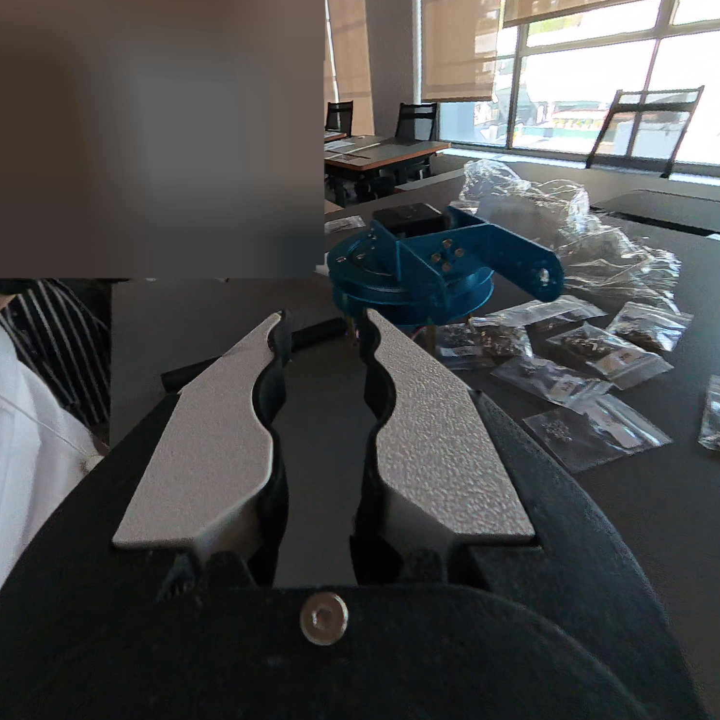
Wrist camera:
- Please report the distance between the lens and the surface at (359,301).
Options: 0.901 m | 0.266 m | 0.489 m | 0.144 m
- 0.266 m
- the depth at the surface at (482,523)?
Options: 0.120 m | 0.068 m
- 0.068 m
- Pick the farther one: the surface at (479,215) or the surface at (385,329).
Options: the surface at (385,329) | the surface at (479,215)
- the surface at (479,215)
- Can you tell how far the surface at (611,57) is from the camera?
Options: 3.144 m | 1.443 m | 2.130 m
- 3.144 m
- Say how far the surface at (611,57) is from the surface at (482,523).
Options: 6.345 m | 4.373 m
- 4.373 m
